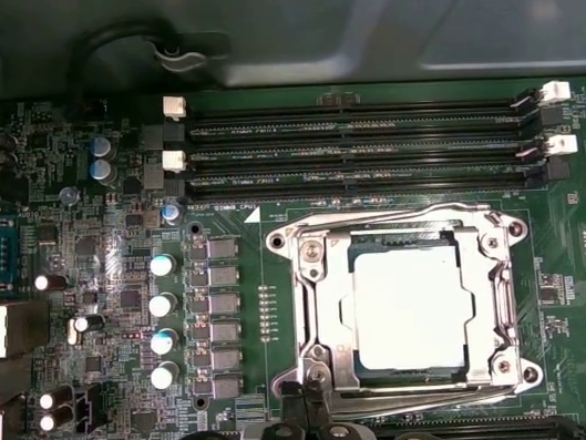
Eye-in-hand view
Of the point at (58, 17) and the cpu cover at (412, 299), the one nearer the lens is the point at (58, 17).
The depth at the point at (335, 139) is eighteen centimetres.
The estimated distance from the cpu cover at (412, 299) to the point at (401, 61) is nine centimetres.
The point at (333, 175) appears at a camera distance of seventeen centimetres.
